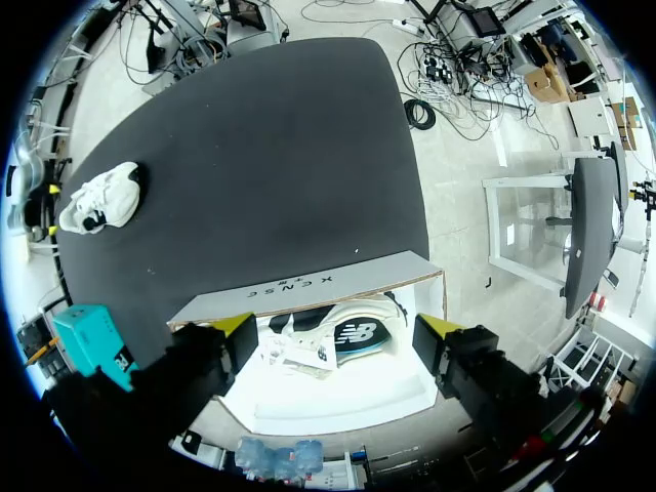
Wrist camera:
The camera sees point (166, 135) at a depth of 26.6cm.
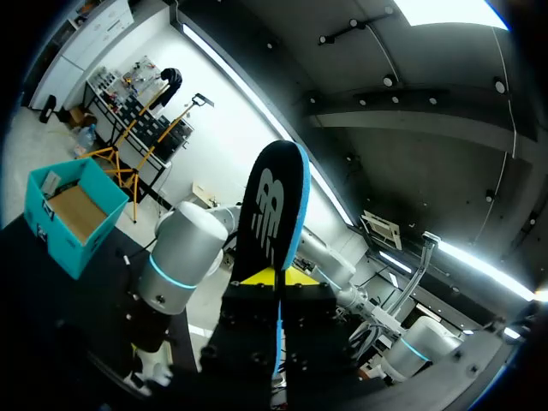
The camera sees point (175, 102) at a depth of 247.5cm.
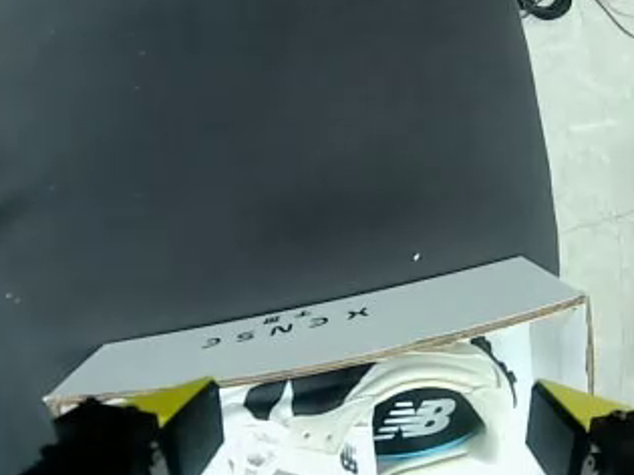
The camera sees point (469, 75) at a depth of 28.8cm.
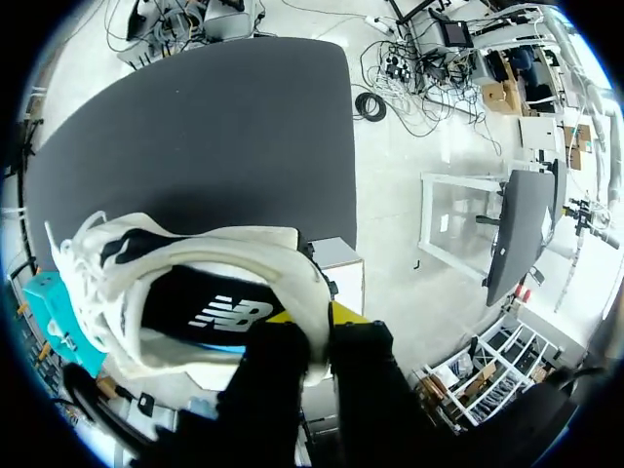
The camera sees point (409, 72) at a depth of 98.2cm.
